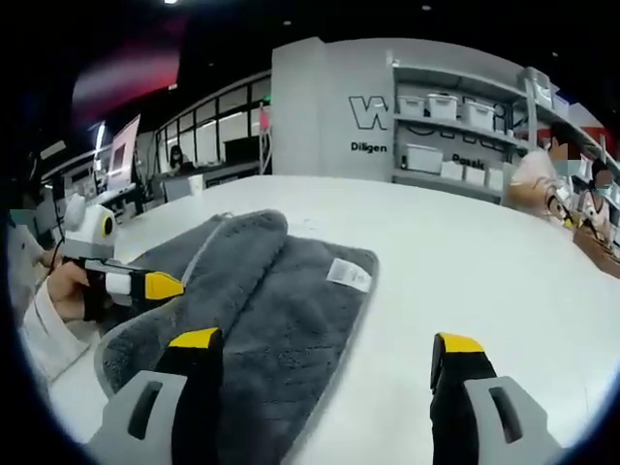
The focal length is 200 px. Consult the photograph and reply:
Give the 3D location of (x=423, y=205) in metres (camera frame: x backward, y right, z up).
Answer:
(-0.551, 0.305, 0.106)

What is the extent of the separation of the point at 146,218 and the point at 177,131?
5903mm

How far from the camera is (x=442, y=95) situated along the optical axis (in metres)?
1.257

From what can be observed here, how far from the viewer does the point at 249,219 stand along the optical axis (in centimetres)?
31.6

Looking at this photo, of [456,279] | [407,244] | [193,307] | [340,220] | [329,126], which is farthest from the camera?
[329,126]

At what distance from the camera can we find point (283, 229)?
1.022ft

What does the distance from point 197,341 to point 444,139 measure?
2693 mm

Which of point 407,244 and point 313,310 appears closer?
point 313,310

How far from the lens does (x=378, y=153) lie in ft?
7.656

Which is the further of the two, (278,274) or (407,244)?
(407,244)

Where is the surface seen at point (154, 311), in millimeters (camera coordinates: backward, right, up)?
(-164, -188, -79)

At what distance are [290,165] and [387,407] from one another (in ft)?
9.510

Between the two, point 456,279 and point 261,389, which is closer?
point 261,389

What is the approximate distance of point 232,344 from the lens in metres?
0.150

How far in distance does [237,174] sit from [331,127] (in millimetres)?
1391

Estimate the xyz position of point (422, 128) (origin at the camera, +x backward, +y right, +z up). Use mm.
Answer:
(-1960, 1208, 1346)

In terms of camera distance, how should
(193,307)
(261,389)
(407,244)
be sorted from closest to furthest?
(261,389), (193,307), (407,244)

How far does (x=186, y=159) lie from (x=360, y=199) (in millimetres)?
3282

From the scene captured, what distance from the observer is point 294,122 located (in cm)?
244.1

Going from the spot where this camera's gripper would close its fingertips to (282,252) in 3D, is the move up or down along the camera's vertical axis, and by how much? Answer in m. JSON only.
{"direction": "up", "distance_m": 0.039}

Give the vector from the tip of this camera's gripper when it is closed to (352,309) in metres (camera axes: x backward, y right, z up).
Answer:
(-0.066, 0.019, -0.012)

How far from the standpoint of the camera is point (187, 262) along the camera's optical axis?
0.869 feet

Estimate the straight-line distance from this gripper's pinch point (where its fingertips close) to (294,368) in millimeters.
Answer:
53

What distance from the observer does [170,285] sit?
0.562ft

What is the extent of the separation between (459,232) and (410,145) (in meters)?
1.819

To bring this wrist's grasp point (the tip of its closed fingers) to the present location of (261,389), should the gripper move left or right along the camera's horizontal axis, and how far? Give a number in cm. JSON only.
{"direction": "left", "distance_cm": 5.5}

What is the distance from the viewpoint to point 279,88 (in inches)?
88.81
